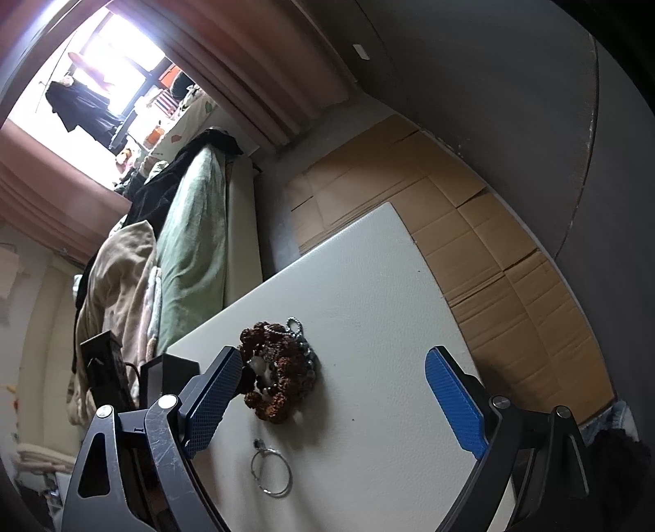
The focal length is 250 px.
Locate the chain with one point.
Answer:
[305, 348]

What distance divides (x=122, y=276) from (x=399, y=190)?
3.036ft

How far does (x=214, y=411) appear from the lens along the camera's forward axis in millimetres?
81

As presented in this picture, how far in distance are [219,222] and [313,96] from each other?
3.272 ft

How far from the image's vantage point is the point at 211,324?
0.33 meters

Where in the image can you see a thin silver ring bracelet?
(270, 470)

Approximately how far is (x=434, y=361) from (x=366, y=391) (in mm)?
100

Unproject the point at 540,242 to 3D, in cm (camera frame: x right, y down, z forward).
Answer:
(56.0, -10.5, 49.3)

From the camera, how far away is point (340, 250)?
25.2cm

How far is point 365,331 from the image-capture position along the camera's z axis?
0.673 ft

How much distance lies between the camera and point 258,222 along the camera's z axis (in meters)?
1.23

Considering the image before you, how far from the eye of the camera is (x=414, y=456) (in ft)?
0.47

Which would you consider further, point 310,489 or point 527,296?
point 527,296

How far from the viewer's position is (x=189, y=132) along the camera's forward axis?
3.940 ft

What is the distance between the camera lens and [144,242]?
601 mm

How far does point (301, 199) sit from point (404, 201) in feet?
1.66

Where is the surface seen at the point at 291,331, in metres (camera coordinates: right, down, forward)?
(-0.039, 0.050, 0.245)

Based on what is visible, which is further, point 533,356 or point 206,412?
point 533,356
